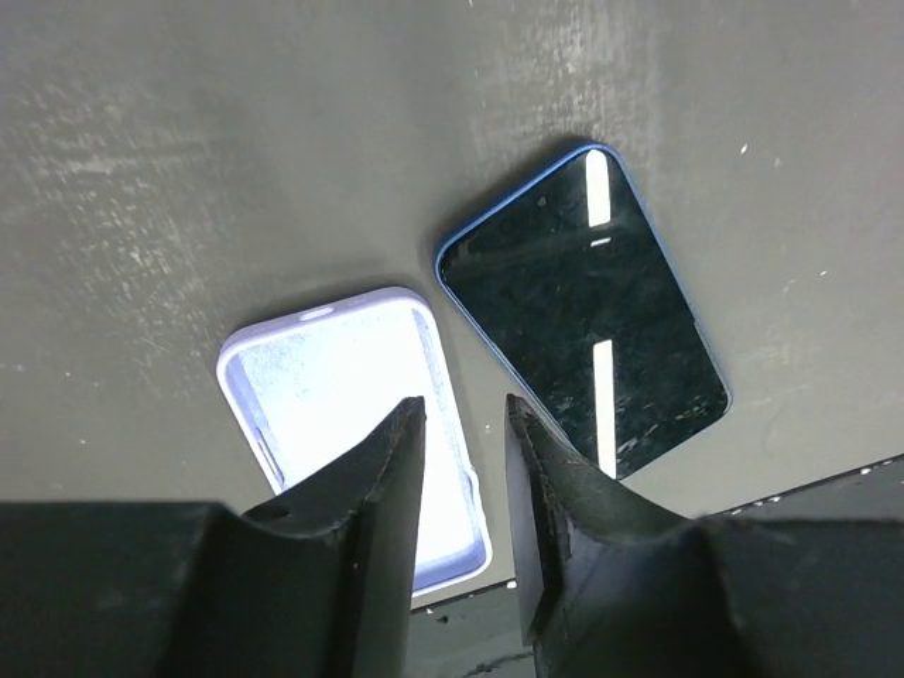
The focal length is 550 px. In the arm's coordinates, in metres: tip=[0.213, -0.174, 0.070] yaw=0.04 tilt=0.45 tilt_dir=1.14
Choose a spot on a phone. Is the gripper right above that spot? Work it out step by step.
Phone: pixel (562, 278)
Where the gripper would land: (432, 330)
Error right in the image ≈ 0.047 m
Error up in the image ≈ 0.015 m
Image right, in the arm's axes = (cos(yaw), sin(yaw)) = (cos(0.04), sin(0.04)) = (0.999, 0.040)
Image up, in the arm's axes = (-sin(yaw), cos(yaw)) = (-0.040, 0.999)
Move = error right × image right + error up × image up = 0.047 × (0.999, 0.040) + 0.015 × (-0.040, 0.999) = (0.046, 0.017) m
Target = tip + move = (0.213, -0.174) + (0.046, 0.017) = (0.259, -0.157) m
Distance to move = √(0.046² + 0.017²) = 0.049 m
Lined up (within 0.02 m)? 0.049 ≥ 0.02, so no
